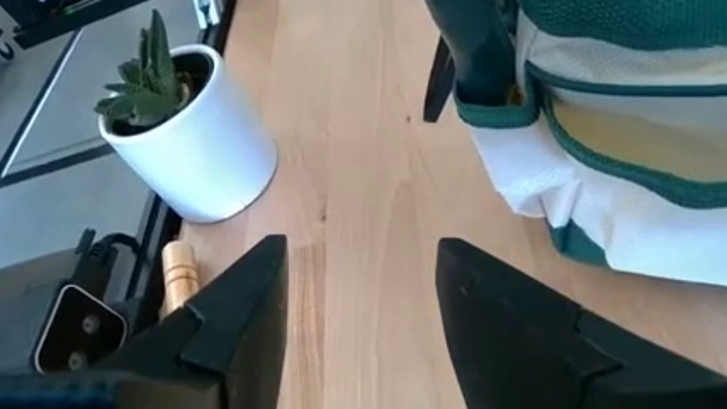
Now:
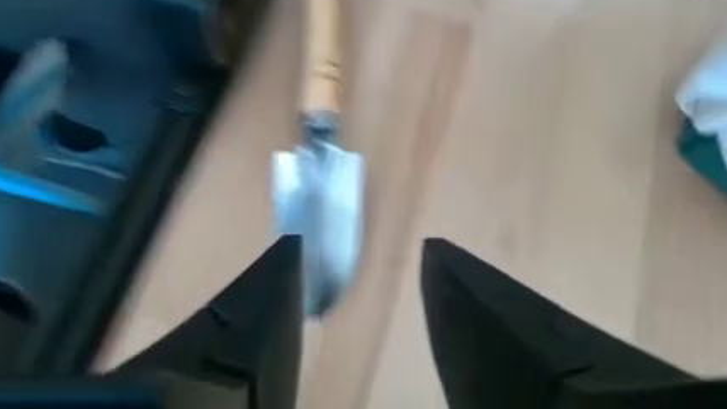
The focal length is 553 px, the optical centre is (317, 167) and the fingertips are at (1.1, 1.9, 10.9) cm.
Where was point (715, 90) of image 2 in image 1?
[530, 188]
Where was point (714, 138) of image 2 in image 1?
[571, 225]
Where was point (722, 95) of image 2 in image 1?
[540, 188]
